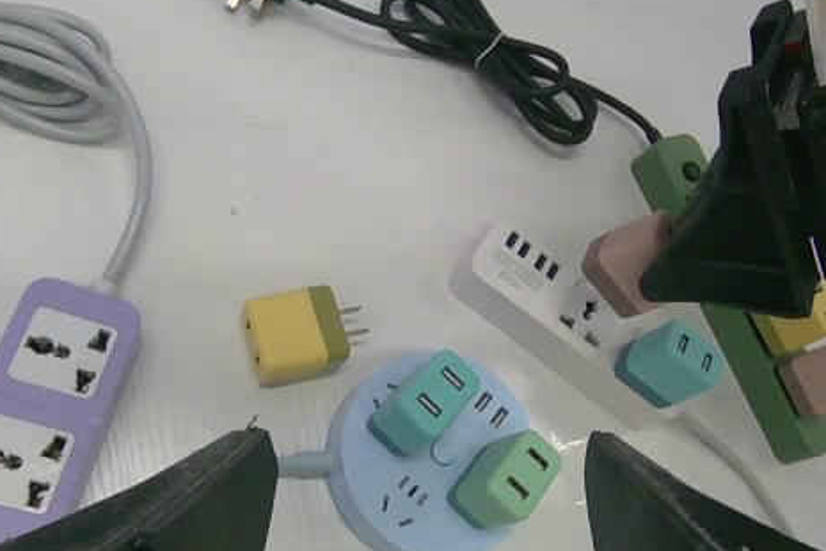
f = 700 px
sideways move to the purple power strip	Left: 17.2 cm.
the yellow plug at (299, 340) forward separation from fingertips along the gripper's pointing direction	14.1 cm.
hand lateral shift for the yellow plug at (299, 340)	Left: 7.2 cm.
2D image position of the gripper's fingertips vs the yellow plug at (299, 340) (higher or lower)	Lower.
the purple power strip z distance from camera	27.7 cm.
